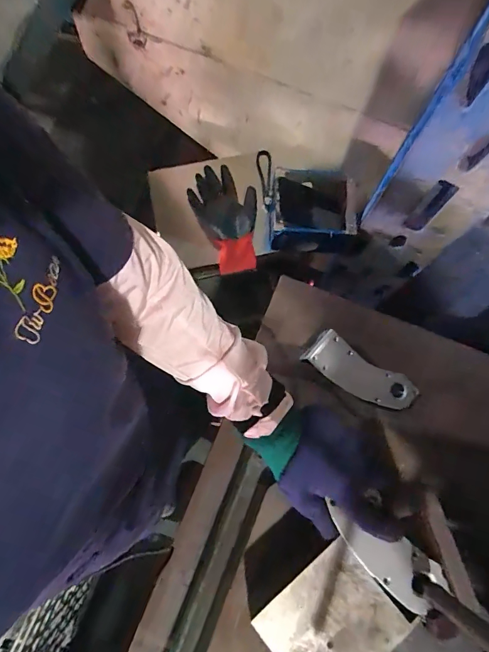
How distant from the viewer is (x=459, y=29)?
1.733 ft

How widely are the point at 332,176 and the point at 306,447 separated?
0.52 metres

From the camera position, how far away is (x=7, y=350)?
7.88 inches

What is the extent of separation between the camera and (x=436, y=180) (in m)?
0.57

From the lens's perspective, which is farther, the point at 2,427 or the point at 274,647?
the point at 274,647

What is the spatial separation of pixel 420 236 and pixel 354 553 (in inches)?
19.44

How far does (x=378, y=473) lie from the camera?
1.408 ft

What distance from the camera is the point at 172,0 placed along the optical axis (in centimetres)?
65.9

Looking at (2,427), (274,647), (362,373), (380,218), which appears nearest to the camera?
(2,427)

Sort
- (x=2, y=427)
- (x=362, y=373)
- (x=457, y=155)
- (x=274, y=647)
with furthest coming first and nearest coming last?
(x=362, y=373), (x=457, y=155), (x=274, y=647), (x=2, y=427)

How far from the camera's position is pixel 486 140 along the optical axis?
0.47 meters

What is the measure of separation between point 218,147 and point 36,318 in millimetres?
836

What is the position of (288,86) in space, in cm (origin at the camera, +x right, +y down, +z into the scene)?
(8.1, -43.8, 74.5)

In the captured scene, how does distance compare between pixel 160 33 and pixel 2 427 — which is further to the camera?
pixel 160 33

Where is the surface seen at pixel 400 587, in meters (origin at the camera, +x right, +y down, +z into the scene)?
(0.166, 0.279, 0.409)

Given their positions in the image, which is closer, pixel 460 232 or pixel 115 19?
pixel 460 232

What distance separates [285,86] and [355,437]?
0.65 metres

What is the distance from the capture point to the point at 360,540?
418mm

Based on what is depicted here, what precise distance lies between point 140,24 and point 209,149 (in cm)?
28.3

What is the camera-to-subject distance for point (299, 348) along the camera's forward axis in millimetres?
631

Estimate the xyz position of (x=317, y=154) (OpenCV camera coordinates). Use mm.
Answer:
(156, -361, 853)

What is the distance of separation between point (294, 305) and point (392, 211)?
0.766 feet

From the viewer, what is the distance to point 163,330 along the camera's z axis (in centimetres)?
36.5
